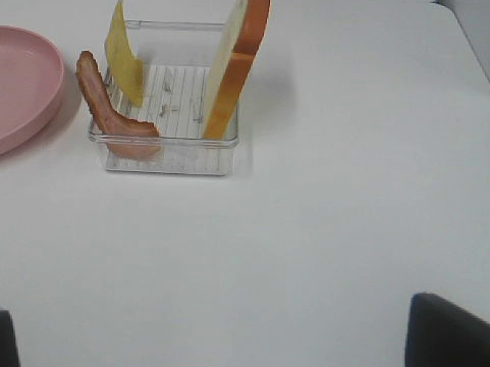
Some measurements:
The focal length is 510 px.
how far ahead of the gripper tips is the bread near 246,24 along its axis
[a] 33.9 cm
[b] 13.5 cm
[c] 21.4 cm
a
Left or right of the gripper: the bread near 246,24?
[a] right
[b] left
a
